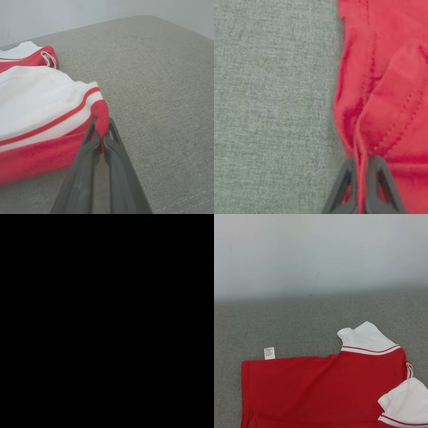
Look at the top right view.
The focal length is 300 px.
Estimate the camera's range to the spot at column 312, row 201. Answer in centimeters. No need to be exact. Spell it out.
twelve centimetres
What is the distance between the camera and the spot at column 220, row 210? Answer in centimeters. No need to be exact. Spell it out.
eleven centimetres
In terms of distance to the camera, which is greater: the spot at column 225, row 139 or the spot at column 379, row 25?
the spot at column 379, row 25
